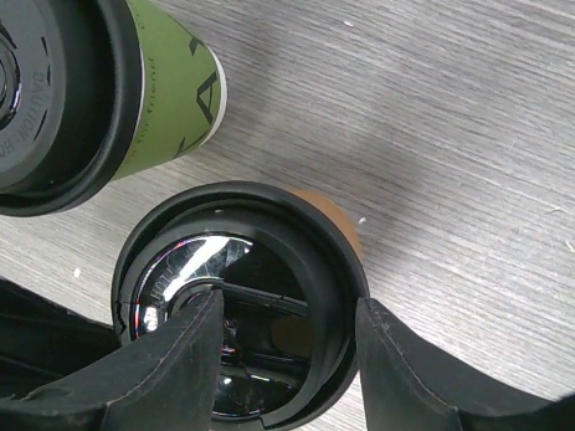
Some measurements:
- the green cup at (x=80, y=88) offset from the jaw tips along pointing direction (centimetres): 3.8
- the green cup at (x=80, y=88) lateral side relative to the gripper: left
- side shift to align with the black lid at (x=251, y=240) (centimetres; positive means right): -1.1
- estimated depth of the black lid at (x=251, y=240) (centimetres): 14.5
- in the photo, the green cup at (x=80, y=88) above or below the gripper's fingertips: above
